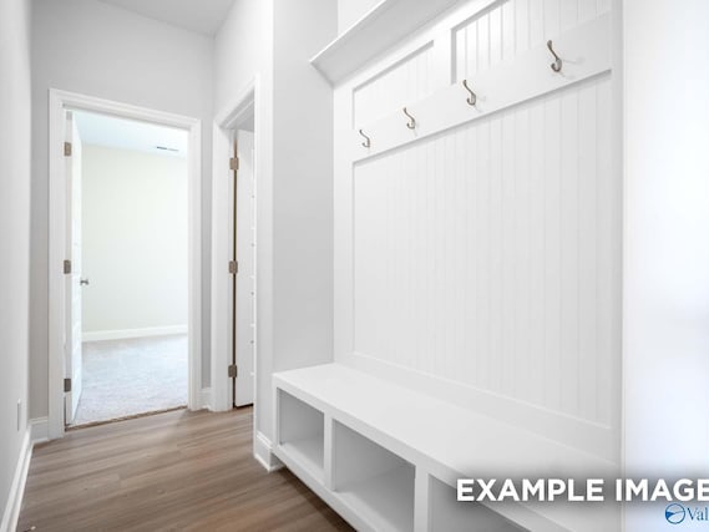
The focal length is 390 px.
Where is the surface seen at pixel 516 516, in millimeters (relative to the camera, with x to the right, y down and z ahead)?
(388, 602, 955)

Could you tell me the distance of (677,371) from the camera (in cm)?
73

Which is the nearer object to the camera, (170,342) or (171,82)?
(171,82)

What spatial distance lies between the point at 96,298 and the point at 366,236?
479cm

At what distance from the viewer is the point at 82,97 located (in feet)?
7.95

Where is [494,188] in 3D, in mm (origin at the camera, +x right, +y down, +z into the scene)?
(471, -262, 1343)

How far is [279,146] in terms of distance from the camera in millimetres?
1972

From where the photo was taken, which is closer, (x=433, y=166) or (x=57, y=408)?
(x=433, y=166)

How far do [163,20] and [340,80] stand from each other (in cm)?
156

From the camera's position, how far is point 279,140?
1973mm

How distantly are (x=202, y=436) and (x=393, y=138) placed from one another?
2.01m

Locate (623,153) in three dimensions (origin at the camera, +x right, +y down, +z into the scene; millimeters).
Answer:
(554, -231, 824)

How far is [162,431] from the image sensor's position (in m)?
2.40

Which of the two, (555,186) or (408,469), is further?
(408,469)

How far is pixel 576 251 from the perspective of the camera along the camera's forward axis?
1122mm

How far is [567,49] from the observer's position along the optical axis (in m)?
1.13

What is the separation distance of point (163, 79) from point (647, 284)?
303 centimetres

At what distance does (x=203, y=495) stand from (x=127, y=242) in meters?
4.62

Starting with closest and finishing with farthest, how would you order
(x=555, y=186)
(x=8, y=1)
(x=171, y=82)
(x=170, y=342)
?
1. (x=555, y=186)
2. (x=8, y=1)
3. (x=171, y=82)
4. (x=170, y=342)

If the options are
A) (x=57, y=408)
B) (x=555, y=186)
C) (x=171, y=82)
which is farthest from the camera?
(x=171, y=82)

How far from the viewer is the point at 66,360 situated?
2.45m

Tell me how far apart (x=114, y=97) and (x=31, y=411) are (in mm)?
2000

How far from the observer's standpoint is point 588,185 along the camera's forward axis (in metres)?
1.09
